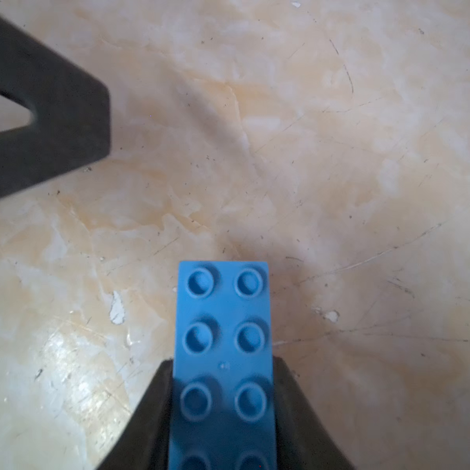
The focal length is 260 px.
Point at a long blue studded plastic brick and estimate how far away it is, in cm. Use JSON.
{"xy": [223, 392], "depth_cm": 7.9}
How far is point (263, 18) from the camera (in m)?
0.206
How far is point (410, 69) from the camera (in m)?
0.195
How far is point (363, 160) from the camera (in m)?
0.173
